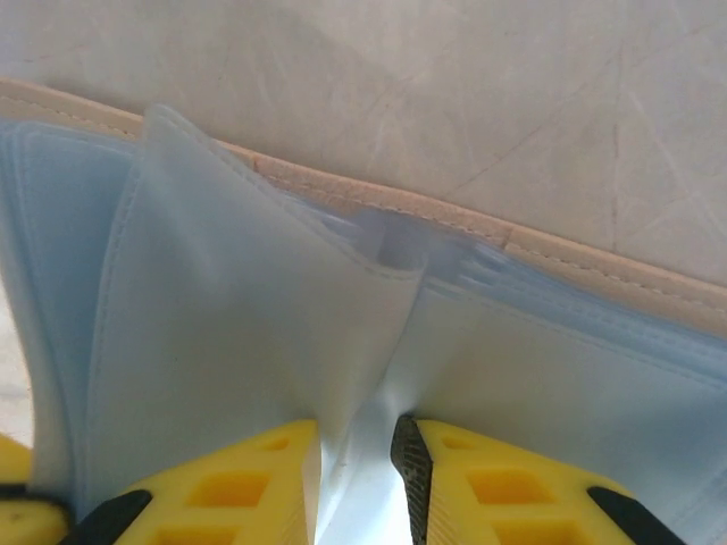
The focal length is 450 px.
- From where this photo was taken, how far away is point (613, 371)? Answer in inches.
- 2.9 in
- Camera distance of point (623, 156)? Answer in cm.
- 6.3 cm
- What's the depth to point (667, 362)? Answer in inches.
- 2.8 in
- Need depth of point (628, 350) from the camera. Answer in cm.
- 7.2 cm
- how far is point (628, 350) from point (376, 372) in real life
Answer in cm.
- 4.3 cm
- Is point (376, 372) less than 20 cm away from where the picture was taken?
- yep
